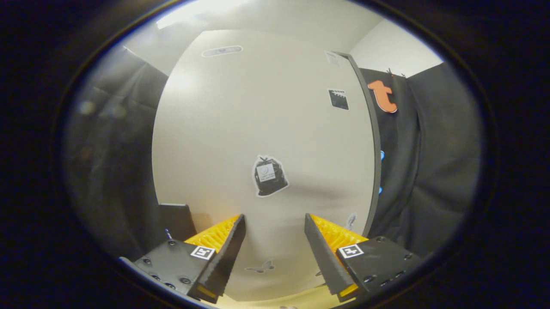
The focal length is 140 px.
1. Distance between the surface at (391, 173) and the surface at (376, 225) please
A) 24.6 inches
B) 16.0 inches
B
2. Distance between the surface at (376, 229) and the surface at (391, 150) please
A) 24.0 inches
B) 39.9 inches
A
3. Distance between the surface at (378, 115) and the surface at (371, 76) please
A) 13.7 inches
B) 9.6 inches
A
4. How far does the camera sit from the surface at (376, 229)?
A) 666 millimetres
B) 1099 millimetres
A
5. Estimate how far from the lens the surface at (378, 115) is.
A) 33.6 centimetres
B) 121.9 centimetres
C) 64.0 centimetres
C
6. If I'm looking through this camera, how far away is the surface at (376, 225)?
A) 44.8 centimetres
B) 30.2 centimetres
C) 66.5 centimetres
C
